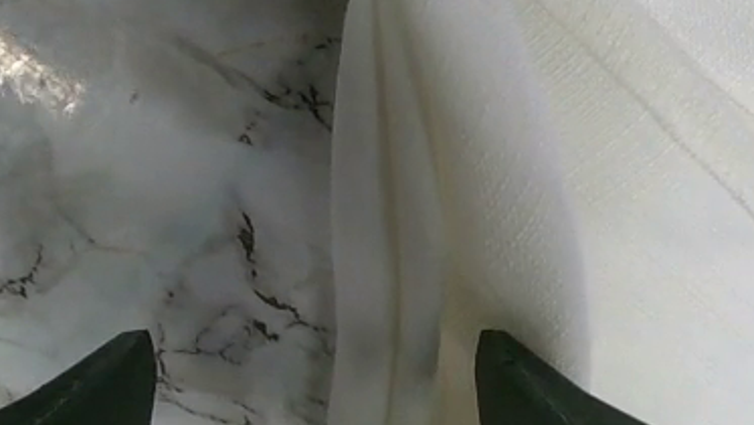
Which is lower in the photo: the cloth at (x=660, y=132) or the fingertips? the fingertips
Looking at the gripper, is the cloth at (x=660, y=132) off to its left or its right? right
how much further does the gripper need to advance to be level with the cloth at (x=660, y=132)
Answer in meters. 0.038m
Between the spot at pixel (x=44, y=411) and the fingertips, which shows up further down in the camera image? the spot at pixel (x=44, y=411)
